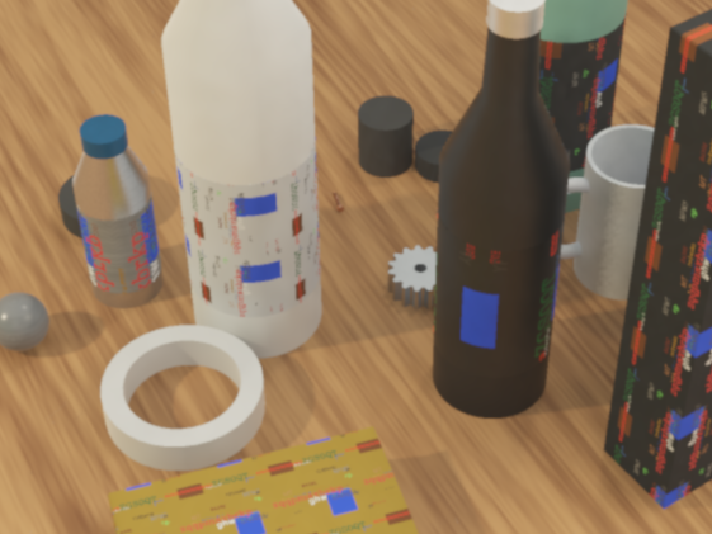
Query: Which one is closer to the lens, the point at (537, 350) or the point at (166, 170), in this image?
Result: The point at (537, 350).
Query: Which one is closer to the lens, the point at (343, 420) or the point at (23, 33), in this image?
Result: The point at (343, 420).
Query: Which one is closer to the lens, the point at (699, 67) or the point at (147, 343), in this image?
Result: The point at (699, 67).
